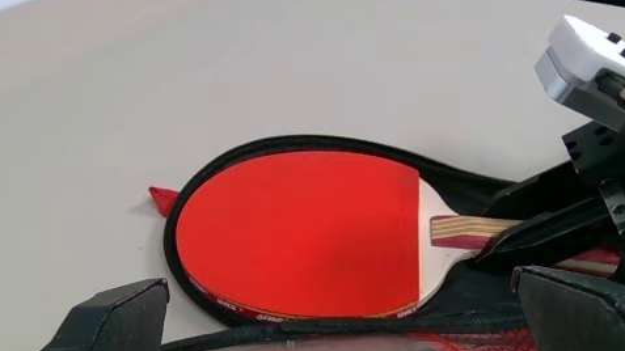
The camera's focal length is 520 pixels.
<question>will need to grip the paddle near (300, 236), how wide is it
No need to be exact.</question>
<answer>about 18 centimeters</answer>
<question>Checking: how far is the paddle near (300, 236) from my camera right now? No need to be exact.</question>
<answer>about 30 centimeters</answer>
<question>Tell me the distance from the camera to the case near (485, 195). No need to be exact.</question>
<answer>about 32 centimeters</answer>
